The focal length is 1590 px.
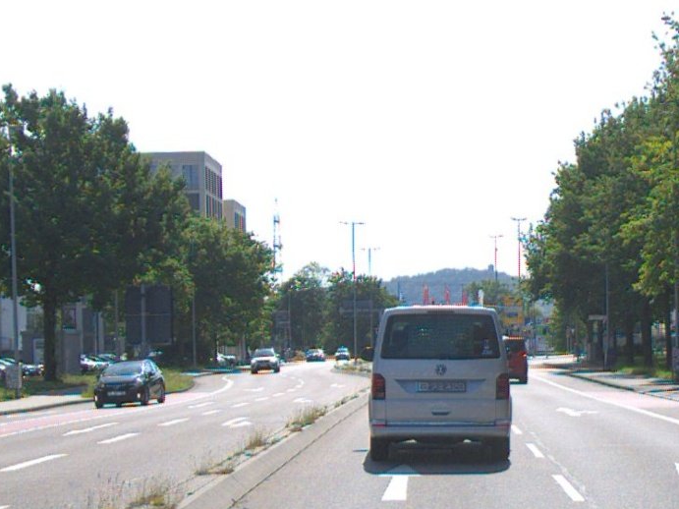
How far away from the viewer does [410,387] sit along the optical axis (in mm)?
19556

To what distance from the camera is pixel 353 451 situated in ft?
72.3

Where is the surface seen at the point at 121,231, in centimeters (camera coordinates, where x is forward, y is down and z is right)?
(7811, -104, -1049)

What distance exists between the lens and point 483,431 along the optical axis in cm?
1937

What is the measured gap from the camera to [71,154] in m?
77.8

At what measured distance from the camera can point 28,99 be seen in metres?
79.8

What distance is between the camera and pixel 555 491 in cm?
1604

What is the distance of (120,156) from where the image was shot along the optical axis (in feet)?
261

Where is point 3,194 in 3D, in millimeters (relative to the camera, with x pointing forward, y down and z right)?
(76393, -2634, -15683)

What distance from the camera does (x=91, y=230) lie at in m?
75.5

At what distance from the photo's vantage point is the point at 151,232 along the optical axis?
7837cm

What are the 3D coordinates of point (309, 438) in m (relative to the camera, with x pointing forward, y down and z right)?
(24.47, 2.70, -0.46)
